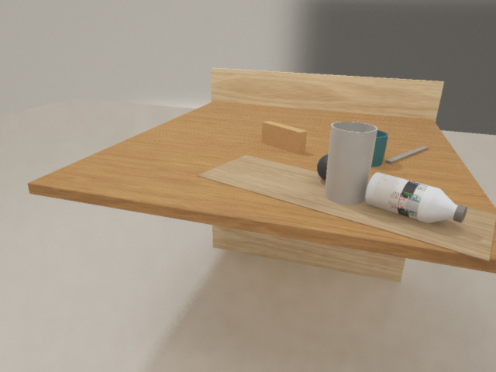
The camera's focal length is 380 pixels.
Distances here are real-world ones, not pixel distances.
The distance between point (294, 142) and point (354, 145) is 375 mm.
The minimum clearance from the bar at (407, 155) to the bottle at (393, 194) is 261 mm.
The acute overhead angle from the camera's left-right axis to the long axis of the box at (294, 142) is 49 deg.
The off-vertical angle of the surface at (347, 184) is 2 deg.
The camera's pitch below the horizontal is 22 deg.
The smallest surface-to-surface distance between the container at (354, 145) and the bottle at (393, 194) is 12 mm.
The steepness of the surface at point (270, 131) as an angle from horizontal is 90 deg.
